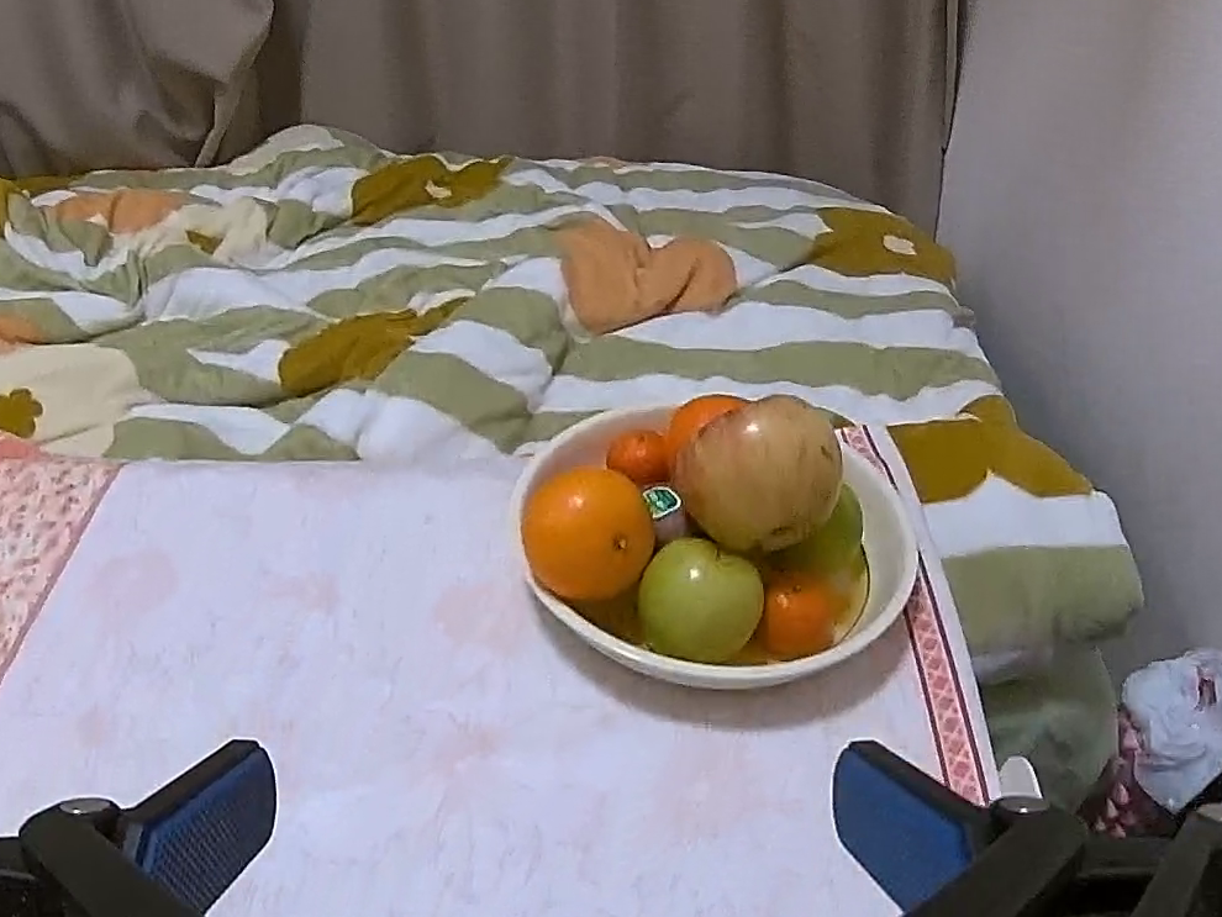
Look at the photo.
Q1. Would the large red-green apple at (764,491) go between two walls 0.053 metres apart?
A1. No.

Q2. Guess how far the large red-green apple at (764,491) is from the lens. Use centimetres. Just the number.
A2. 38

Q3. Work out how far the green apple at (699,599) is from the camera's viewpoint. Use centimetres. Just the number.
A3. 38

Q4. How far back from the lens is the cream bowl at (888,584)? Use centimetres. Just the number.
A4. 43

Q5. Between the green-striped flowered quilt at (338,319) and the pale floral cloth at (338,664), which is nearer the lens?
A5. pale floral cloth

